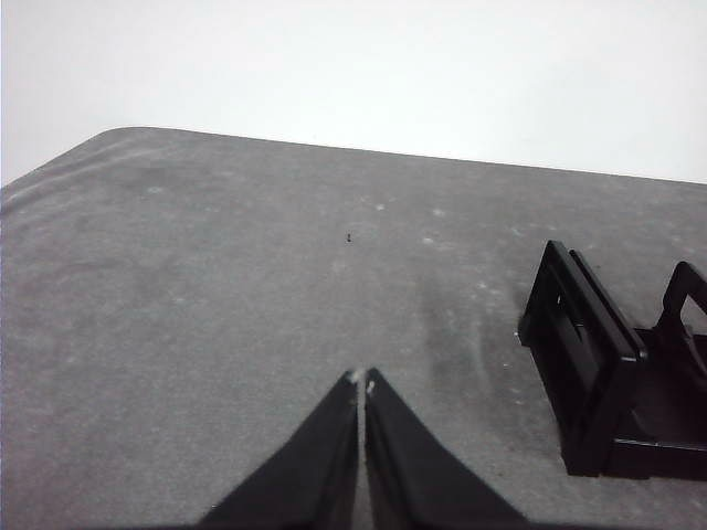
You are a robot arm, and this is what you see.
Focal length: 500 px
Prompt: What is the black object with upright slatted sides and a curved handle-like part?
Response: A black rack or holder

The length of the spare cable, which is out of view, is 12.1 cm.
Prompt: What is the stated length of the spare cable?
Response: The stated length of the spare cable is 12.1 cm.

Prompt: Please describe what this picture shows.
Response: A mottled grey surface lies before a plain white background, with a black slatted object at the right and dark gripper fingers at the bottom edge.

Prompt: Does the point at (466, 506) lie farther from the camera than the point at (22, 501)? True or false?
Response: false

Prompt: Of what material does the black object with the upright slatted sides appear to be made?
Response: It appears to be made of painted wood or plastic.

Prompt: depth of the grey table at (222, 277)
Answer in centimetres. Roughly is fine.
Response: 40cm

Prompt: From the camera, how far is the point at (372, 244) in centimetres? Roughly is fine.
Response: 47cm

